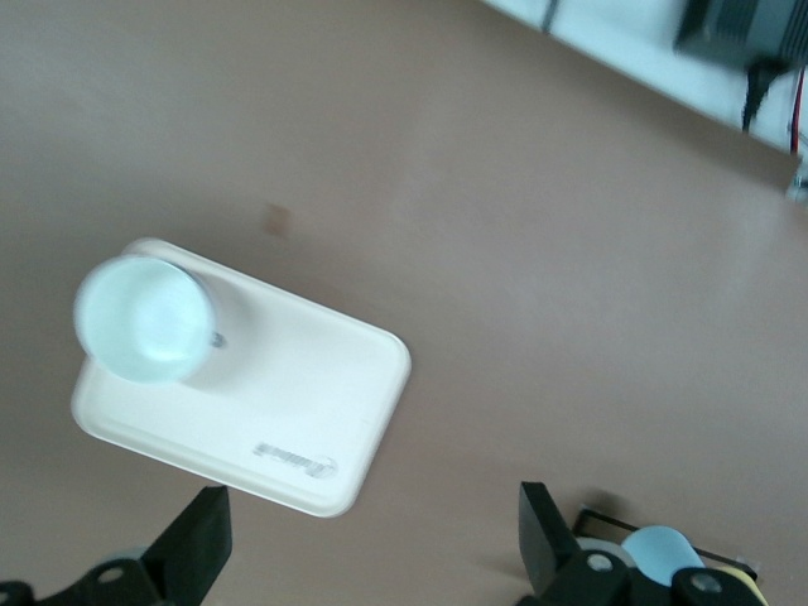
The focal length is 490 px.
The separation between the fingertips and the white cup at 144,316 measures 41.7 cm.
